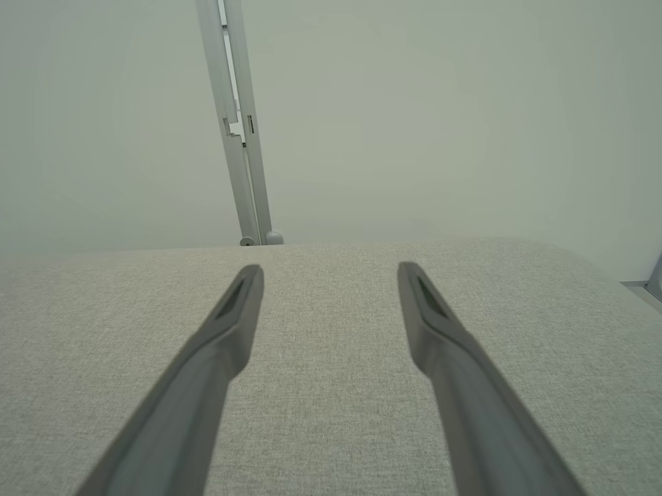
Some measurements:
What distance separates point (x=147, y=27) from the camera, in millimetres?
591 mm from the camera.

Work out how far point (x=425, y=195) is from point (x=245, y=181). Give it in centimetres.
Around 39.4 cm, point to point.

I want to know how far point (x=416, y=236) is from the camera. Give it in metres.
0.801 m or so.

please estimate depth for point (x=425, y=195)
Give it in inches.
Looks like 29.6 in.

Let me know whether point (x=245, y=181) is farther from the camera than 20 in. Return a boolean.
true

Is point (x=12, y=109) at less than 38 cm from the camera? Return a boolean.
false

